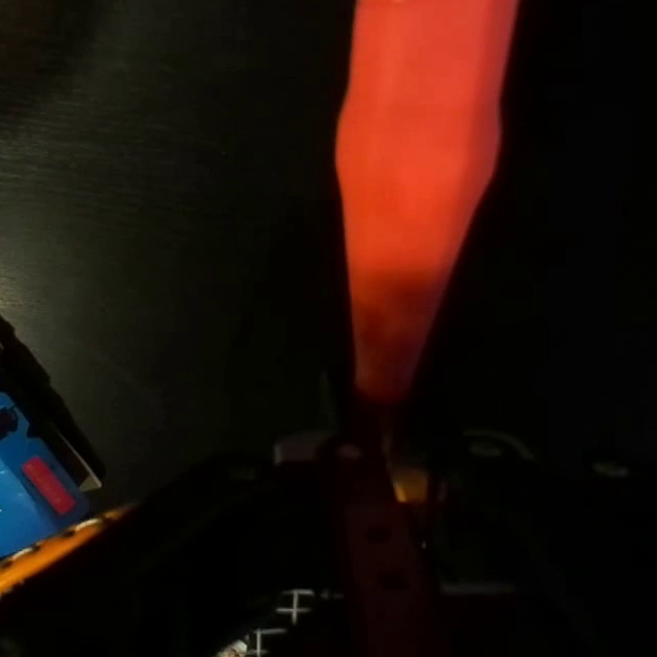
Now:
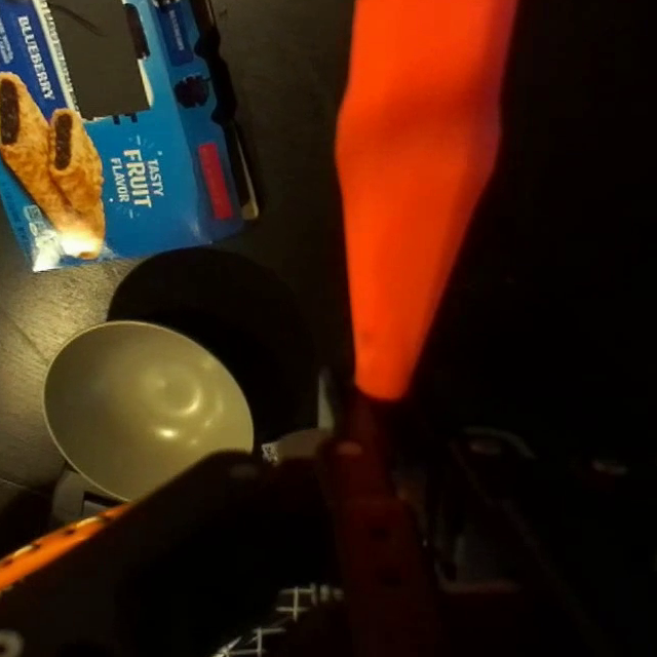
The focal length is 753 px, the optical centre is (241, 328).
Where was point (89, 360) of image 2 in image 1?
out of view
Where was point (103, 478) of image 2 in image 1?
out of view
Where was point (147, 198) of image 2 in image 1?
out of view
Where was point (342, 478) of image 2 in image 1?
on the gripper
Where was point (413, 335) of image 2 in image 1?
moved
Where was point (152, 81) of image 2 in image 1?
out of view
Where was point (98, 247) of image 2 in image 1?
out of view
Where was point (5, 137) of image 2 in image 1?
out of view
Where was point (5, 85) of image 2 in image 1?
out of view
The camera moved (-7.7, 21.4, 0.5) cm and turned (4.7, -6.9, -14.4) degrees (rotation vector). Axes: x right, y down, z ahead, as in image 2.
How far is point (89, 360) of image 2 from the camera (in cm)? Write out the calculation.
Same point in image 1: out of view, so can't triangulate
Depth by eye: about 57.8 cm
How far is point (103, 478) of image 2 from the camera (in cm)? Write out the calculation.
Same point in image 1: out of view, so can't triangulate
Depth by eye: about 61.0 cm
